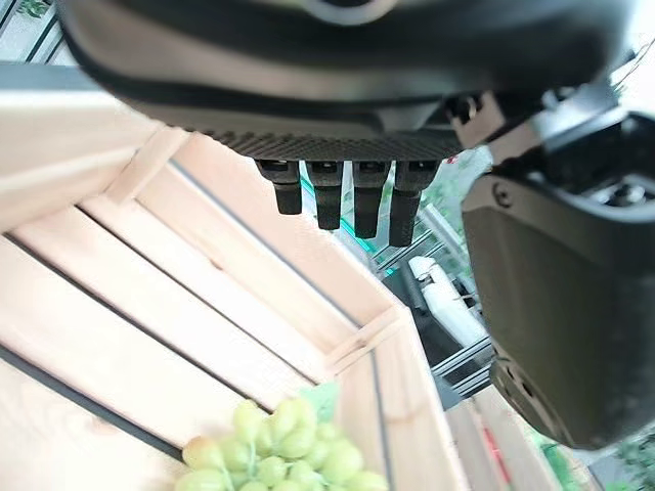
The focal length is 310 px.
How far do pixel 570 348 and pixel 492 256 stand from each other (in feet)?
0.081

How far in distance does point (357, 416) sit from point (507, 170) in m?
0.320

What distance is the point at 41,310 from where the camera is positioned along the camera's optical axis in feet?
0.644

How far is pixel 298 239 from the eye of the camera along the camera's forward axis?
366mm

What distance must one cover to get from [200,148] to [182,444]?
268mm

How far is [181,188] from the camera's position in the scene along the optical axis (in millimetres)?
332

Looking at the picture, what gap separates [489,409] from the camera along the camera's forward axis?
53.1cm

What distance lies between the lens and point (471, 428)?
53.1cm

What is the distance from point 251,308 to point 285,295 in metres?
0.044

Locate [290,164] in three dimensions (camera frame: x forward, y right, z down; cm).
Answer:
(11.5, -2.0, -3.5)

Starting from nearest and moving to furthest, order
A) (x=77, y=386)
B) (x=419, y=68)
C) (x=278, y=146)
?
1. (x=419, y=68)
2. (x=278, y=146)
3. (x=77, y=386)

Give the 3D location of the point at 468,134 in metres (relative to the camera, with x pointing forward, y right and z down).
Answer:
(0.060, 0.024, -0.024)

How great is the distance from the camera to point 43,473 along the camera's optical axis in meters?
0.148

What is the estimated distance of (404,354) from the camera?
342 mm

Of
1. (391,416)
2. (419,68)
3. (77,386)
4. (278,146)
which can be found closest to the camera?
(419,68)

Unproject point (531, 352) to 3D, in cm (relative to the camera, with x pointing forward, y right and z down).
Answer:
(7.6, 4.6, 2.3)

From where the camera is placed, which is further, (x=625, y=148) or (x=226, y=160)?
(x=226, y=160)

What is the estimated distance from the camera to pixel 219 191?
1.117 feet

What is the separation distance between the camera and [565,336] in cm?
6.6

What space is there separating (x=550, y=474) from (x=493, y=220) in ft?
1.728

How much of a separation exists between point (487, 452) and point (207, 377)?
455mm

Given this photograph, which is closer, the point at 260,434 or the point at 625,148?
the point at 625,148

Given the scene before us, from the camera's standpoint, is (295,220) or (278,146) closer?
(278,146)
